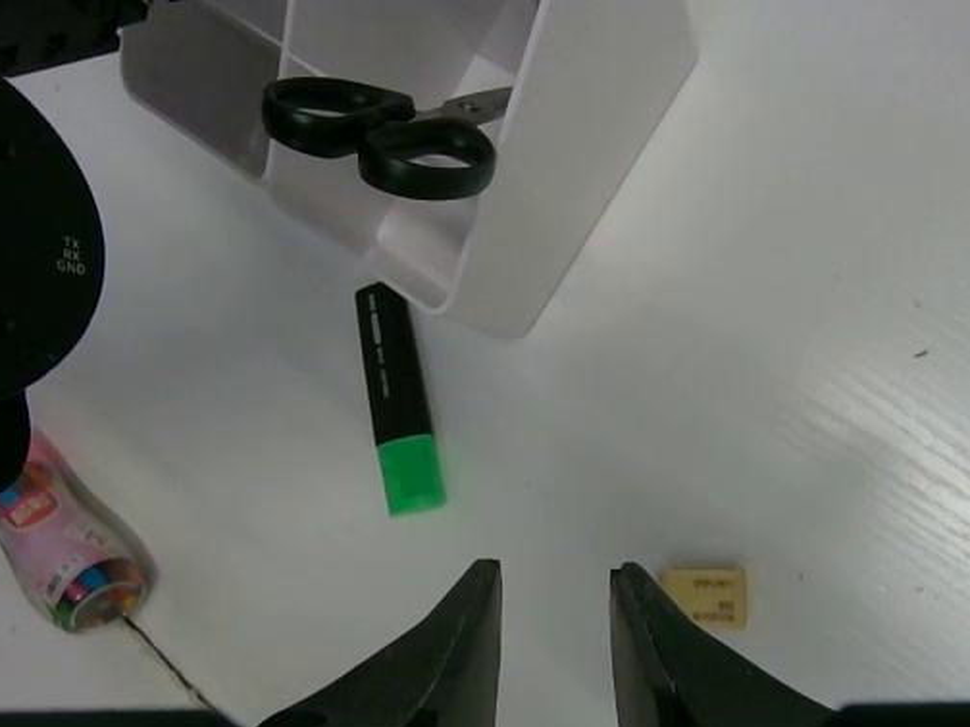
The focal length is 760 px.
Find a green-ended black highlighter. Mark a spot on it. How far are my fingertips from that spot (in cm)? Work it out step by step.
Where the fingertips would meet: at (553, 580), depth ≈ 14.9 cm
Green-ended black highlighter: at (395, 395), depth ≈ 33.0 cm
Forward = object depth − fingertip depth = 33.0 − 14.9 = 18.1 cm
Right of the fingertips ≈ -7.2 cm
Down from the fingertips ≈ -5.4 cm
Distance = √(forward² + right² + down²) = √(18.1² + (-7.2)² + (-5.4)²) = 20.2 cm
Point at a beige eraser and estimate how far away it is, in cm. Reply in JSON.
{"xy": [707, 593], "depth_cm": 28.6}
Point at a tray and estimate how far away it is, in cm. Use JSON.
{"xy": [574, 174], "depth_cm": 26.8}
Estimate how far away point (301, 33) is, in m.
0.254
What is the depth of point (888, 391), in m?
0.275
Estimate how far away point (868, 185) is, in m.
0.277
